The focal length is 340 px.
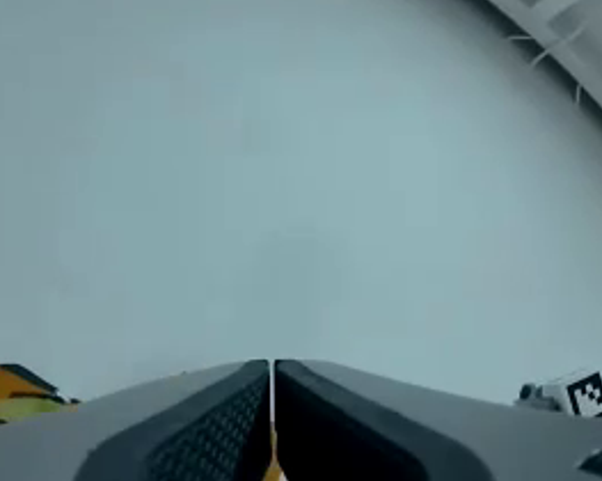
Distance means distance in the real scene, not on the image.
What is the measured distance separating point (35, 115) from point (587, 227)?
2125mm

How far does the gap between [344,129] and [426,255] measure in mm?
476

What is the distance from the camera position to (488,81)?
1218 millimetres

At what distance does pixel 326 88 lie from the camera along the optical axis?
1013 mm

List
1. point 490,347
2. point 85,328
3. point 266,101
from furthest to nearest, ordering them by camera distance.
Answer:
1. point 490,347
2. point 266,101
3. point 85,328

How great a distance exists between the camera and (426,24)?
3.759ft

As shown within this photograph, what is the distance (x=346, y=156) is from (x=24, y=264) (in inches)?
36.70

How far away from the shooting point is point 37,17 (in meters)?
0.713

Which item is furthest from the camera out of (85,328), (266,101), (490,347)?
(490,347)

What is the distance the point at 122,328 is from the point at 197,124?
22.51 inches

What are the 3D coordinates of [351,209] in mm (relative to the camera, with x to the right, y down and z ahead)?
(149, -90, 1012)

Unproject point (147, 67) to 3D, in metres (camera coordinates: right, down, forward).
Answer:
(-0.430, -0.481, 0.837)

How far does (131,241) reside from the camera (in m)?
0.809

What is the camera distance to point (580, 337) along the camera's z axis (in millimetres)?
1312

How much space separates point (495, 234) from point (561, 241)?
41.5 cm

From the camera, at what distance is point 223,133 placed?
90.5cm

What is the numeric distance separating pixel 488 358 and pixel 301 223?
0.836 meters

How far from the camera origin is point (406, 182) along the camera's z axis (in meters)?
1.075

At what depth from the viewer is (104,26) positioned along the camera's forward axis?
79.2 centimetres

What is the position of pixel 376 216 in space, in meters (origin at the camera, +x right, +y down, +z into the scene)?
(0.229, -0.070, 1.036)

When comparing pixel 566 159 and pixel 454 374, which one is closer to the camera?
pixel 454 374

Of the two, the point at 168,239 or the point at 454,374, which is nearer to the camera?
the point at 168,239

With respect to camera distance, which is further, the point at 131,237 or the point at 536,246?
the point at 536,246
